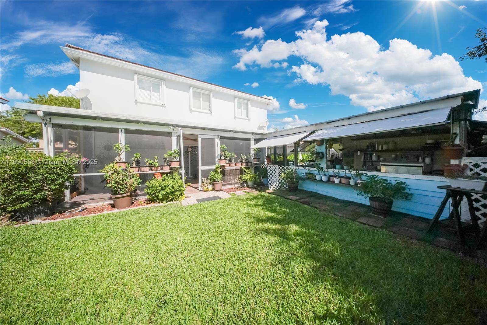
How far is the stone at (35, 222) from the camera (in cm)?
268.1
